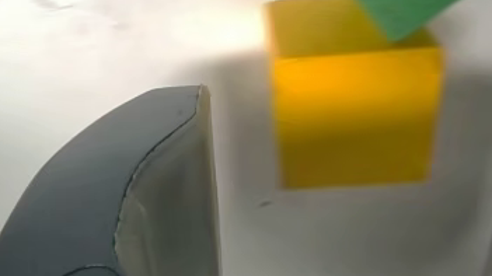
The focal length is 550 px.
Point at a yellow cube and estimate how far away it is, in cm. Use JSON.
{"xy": [355, 93], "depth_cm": 13.2}
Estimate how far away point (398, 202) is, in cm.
20.3
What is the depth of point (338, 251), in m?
0.218
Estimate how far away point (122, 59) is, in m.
0.174
